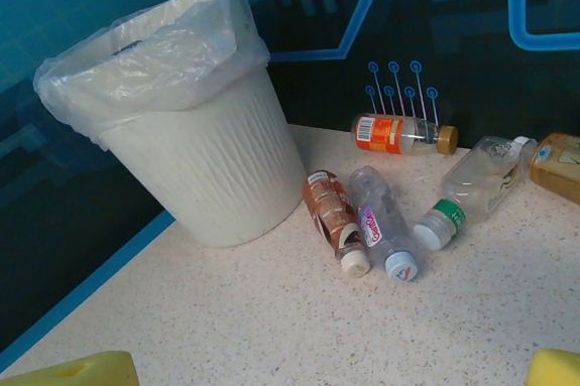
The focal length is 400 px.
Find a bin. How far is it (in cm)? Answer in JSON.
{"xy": [202, 160], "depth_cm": 49.0}
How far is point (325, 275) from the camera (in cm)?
49.7
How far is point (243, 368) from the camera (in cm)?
44.0
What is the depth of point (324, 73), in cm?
66.3
